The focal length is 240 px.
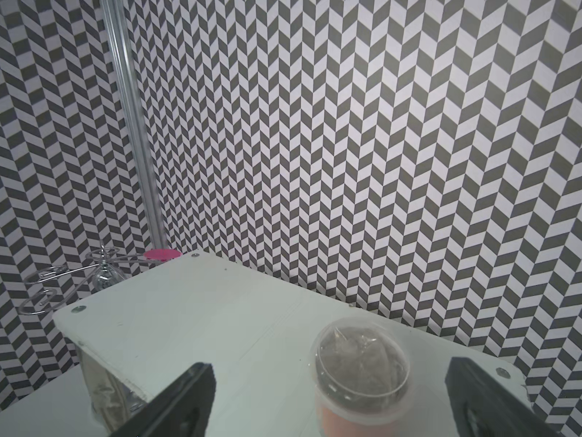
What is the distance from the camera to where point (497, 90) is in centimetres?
30.7

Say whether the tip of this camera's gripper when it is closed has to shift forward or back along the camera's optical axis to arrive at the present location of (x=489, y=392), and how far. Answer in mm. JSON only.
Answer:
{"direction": "back", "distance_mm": 29}

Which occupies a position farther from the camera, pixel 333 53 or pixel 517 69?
pixel 333 53

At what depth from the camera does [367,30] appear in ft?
1.22

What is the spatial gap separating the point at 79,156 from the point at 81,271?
26.6cm

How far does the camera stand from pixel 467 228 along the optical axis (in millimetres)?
368

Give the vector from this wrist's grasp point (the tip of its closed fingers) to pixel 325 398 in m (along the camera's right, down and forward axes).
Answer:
(0.007, 0.047, 0.050)

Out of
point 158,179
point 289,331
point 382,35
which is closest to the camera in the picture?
point 289,331

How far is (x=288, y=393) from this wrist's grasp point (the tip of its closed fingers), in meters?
0.16

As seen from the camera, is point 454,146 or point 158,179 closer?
point 454,146

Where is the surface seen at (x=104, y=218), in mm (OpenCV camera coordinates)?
(-487, 2, 699)

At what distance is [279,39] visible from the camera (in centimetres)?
45.0

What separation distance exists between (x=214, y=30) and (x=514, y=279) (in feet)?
2.25

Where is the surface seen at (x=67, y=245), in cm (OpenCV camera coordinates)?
(-53.4, 6.4, 64.4)

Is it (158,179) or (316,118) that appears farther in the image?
(158,179)

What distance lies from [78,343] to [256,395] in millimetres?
210

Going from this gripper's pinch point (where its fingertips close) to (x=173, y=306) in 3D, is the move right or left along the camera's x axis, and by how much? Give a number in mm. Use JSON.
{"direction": "left", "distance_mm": 163}

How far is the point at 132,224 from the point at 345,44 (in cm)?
71.1

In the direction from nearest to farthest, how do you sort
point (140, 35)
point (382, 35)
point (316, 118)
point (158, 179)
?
point (382, 35) < point (316, 118) < point (140, 35) < point (158, 179)

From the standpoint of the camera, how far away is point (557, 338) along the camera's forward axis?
13.10 inches

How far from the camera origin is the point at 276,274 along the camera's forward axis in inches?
24.57

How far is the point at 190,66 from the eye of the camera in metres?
0.57

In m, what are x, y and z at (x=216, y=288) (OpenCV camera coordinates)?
(-0.104, 0.095, 0.360)

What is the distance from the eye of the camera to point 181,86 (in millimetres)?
605

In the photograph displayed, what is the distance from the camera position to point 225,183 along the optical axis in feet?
2.04

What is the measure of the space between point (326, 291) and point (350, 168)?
27.0 centimetres

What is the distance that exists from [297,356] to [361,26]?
0.44 meters
